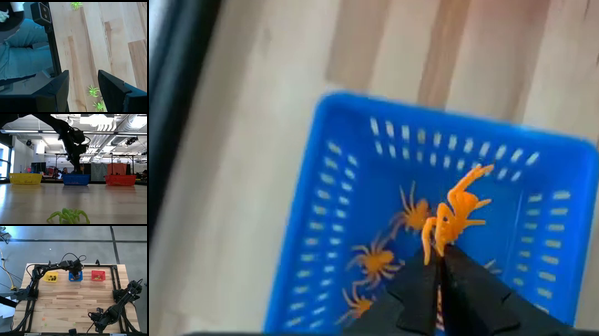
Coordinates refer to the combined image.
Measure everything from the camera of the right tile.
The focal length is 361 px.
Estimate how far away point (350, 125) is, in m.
0.157
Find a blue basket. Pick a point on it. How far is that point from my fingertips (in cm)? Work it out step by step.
Where the fingertips would meet: at (440, 264), depth ~ 11.0 cm
Blue basket: at (341, 176), depth ~ 17.3 cm
Forward = object depth - fingertip depth = 17.3 - 11.0 = 6.3 cm
Right of the fingertips ~ -4.2 cm
Down from the fingertips ~ -3.1 cm
Distance = sqrt(forward**2 + right**2 + down**2) = sqrt(6.3**2 + (-4.2)**2 + (-3.1)**2) = 8.2 cm
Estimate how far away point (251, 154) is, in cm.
20.5
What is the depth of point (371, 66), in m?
0.206
